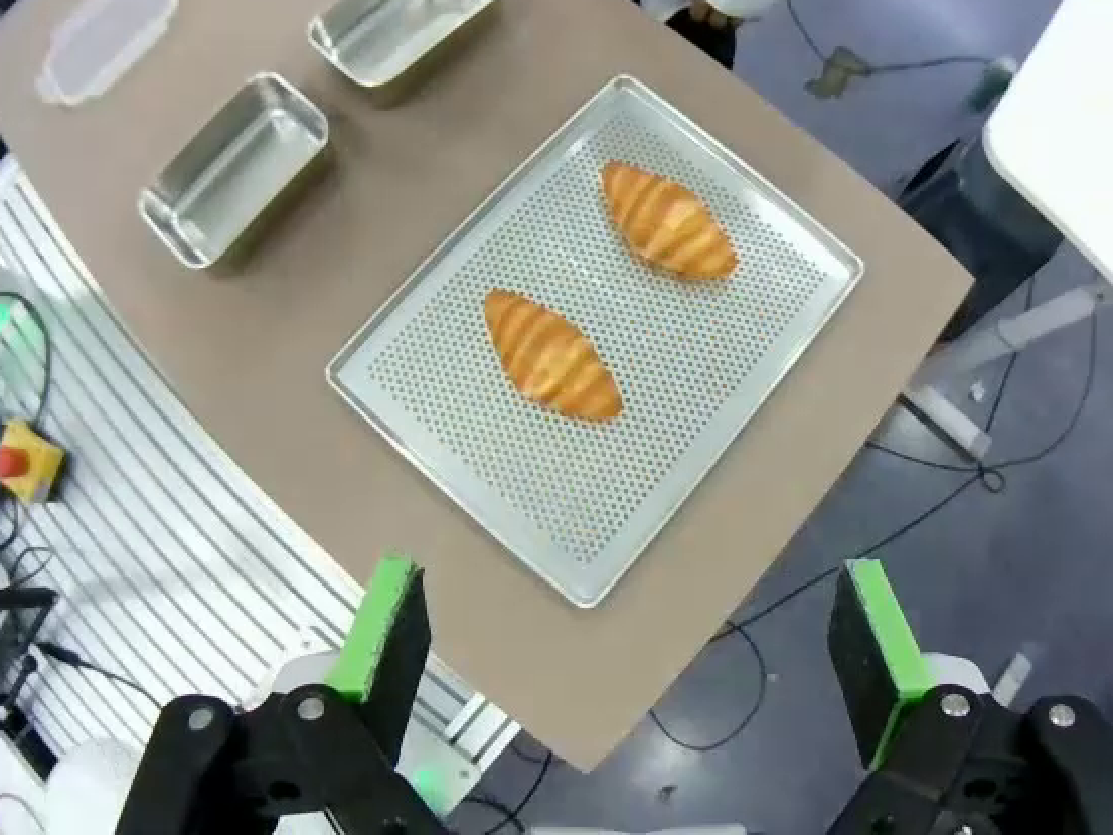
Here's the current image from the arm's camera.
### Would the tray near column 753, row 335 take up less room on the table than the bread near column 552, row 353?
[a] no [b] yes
a

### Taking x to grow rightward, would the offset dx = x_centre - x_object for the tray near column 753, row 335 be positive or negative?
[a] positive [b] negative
b

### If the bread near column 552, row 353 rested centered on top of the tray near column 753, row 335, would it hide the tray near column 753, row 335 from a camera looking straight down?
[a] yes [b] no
b

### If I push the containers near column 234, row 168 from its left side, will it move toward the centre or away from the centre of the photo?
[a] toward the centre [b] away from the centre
a

